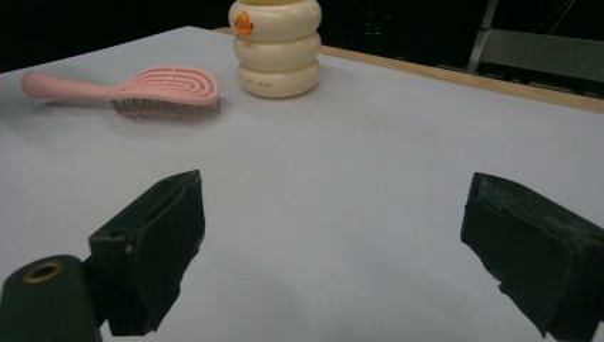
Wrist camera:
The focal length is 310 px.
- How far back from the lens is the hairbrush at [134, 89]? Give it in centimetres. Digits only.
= 32.5
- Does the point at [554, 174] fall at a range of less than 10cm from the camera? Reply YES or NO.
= NO
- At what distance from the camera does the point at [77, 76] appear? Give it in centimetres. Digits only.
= 44.3
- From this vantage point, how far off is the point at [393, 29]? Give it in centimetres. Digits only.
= 182.5
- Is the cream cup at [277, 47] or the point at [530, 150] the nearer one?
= point at [530, 150]
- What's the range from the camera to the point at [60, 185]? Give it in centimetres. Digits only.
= 24.9
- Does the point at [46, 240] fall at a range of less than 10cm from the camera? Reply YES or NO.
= NO
